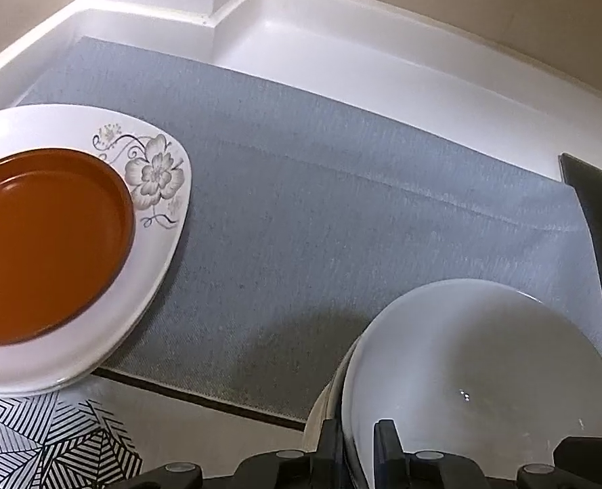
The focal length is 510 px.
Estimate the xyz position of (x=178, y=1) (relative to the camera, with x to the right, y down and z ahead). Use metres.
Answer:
(-0.115, -0.222, 0.418)

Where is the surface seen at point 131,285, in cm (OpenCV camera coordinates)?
(-9.1, 2.0, 26.1)

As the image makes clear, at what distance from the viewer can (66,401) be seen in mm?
238

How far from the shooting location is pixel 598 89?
50.3 cm

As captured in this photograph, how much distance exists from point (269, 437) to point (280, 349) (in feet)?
0.172

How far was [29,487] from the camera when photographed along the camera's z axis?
0.195 m

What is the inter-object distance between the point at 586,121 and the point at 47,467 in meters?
0.603

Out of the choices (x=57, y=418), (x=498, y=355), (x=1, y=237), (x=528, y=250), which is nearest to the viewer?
(x=498, y=355)

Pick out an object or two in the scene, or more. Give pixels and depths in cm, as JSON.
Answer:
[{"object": "white flowered plate", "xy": [38, 368], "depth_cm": 21.5}, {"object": "brown dish", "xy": [24, 257], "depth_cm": 27.5}, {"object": "plain white bowl", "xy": [485, 372], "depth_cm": 18.8}]

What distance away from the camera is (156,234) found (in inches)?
11.25

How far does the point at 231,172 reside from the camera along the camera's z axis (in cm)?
36.4

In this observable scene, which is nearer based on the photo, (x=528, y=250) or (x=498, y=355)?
(x=498, y=355)

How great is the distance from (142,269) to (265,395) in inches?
3.71

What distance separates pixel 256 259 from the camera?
1.048 feet

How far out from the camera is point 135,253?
280mm

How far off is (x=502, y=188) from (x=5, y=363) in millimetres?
385

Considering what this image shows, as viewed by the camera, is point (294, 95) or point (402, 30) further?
point (402, 30)

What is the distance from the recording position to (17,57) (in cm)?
36.2
